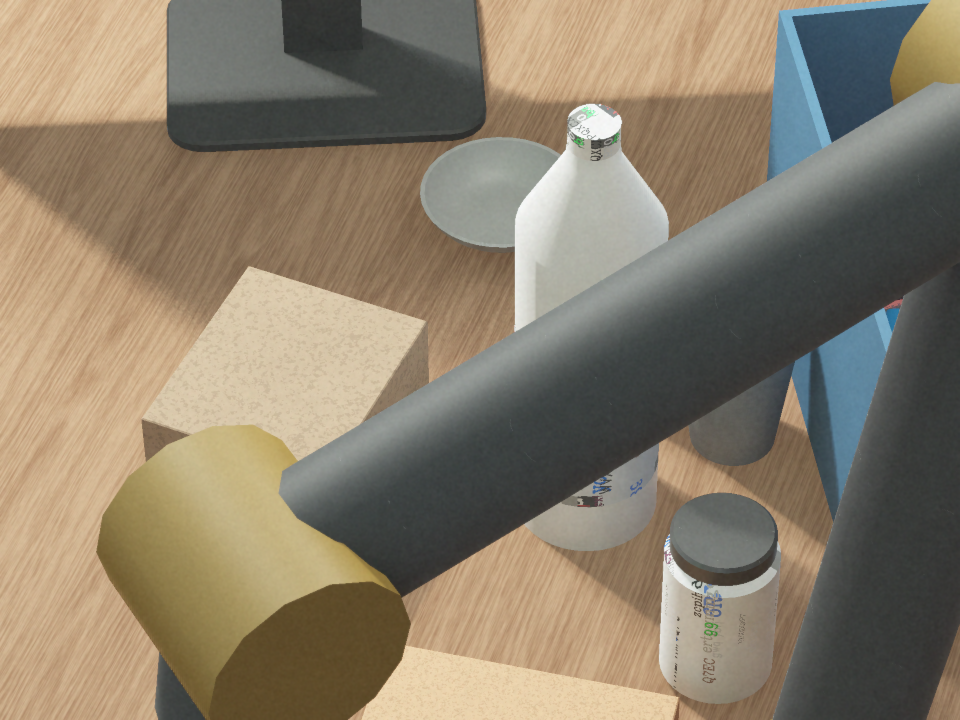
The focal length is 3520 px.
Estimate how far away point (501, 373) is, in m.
1.516
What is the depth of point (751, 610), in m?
2.007
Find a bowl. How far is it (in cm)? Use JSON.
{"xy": [484, 189], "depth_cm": 237.4}
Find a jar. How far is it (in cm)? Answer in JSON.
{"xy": [719, 598], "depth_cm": 199.3}
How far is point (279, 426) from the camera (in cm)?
212.3
